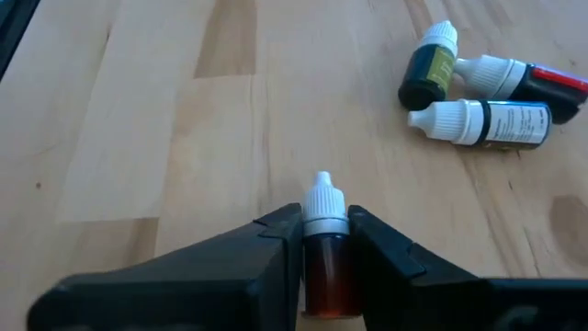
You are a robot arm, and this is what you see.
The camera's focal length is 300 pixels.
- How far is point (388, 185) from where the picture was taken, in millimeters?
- That's 104 mm.
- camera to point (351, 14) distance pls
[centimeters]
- Its depth is about 13.7 cm.
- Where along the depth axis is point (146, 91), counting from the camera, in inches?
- It's 4.8 in away.
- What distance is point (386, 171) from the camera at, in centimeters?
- It's 10.6 cm away.
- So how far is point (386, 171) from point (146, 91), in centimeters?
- About 10.0 cm apart.
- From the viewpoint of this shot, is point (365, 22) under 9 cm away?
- No.
